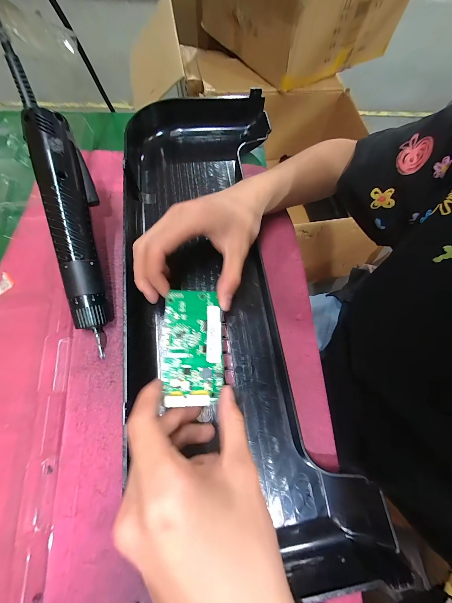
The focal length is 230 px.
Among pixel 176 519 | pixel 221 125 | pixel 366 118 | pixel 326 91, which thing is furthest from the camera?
pixel 366 118

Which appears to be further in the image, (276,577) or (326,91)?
(326,91)

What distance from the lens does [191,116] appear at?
0.318m

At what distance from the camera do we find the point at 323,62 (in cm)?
77.4

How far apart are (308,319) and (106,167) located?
327 mm

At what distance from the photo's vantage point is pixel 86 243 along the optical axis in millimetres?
219

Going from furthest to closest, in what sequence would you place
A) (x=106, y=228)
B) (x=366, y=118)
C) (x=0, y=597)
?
(x=366, y=118)
(x=106, y=228)
(x=0, y=597)

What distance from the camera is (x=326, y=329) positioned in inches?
16.70

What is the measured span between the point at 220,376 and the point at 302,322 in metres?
0.114

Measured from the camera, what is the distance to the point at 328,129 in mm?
966

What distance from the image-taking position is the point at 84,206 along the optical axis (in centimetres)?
22.1

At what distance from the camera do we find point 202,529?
106 millimetres

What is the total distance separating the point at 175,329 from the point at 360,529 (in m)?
0.212

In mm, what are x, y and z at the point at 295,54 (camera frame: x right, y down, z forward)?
(205, -731, 691)

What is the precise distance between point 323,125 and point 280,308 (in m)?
1.050

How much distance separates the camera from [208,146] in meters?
0.341

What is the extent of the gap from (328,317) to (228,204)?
317mm

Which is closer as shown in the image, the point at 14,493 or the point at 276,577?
the point at 276,577

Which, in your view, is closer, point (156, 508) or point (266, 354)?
point (156, 508)

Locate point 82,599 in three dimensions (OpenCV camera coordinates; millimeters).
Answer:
(-104, 215, 169)

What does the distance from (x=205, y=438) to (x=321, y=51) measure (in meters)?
1.089

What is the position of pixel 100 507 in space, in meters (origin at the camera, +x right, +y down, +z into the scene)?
(-0.101, 0.166, 0.189)

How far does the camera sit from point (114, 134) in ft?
1.177
